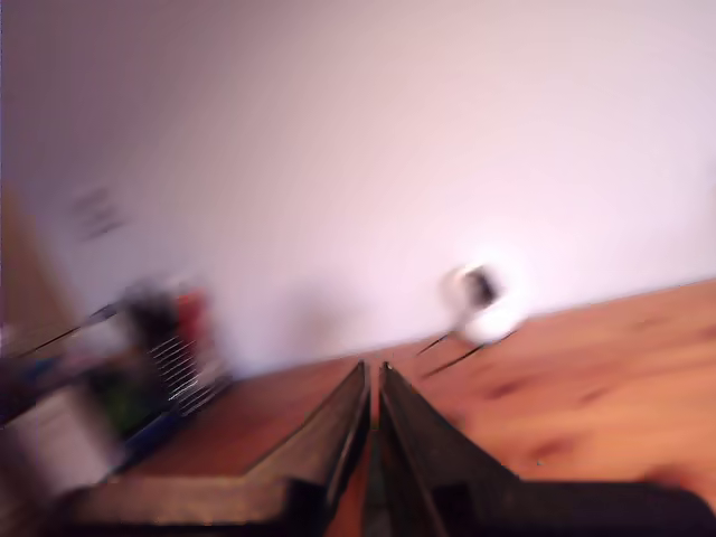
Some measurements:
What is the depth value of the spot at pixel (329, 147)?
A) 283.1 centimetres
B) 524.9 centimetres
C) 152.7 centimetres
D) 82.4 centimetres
D)
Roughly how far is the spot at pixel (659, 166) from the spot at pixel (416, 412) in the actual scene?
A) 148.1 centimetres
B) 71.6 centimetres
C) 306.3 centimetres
B)
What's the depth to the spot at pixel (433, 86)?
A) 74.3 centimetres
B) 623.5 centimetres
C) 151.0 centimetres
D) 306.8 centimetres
A)
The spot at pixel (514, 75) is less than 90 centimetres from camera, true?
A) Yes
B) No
A)
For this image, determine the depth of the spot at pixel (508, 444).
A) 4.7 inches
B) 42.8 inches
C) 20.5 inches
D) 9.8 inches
C)
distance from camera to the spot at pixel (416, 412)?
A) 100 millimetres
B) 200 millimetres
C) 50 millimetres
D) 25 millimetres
A)
